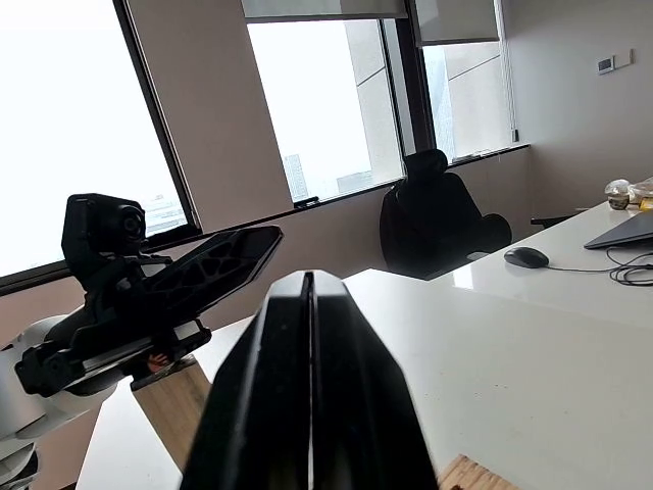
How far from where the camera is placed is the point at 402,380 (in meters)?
0.064

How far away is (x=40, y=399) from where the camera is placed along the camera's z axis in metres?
0.204

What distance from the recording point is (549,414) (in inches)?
12.76

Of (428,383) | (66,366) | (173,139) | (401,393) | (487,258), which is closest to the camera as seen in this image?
(401,393)

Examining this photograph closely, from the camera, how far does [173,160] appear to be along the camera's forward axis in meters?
1.376

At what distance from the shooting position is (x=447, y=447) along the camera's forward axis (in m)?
0.323

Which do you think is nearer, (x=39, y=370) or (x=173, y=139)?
(x=39, y=370)

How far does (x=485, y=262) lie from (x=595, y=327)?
334 millimetres

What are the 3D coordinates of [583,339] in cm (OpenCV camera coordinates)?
(35.5, 10.2, 41.4)

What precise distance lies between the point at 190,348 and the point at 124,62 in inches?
63.59

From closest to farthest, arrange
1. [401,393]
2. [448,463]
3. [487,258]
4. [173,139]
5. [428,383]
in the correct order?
[401,393] < [448,463] < [428,383] < [487,258] < [173,139]

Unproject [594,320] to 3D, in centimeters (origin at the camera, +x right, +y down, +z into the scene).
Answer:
(39.6, 8.2, 44.3)

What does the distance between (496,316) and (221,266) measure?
50.6 cm

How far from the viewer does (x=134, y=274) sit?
0.165m

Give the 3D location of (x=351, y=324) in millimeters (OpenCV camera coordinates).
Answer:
(7, 14, 70)

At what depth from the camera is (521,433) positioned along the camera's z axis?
31.4 centimetres

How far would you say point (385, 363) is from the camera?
0.065 meters

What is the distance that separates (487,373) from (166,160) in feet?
4.723

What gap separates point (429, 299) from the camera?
25.28 inches

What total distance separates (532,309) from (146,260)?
565 mm

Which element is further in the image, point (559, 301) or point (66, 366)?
point (559, 301)

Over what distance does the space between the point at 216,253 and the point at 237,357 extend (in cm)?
10.7

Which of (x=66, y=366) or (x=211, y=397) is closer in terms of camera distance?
(x=211, y=397)
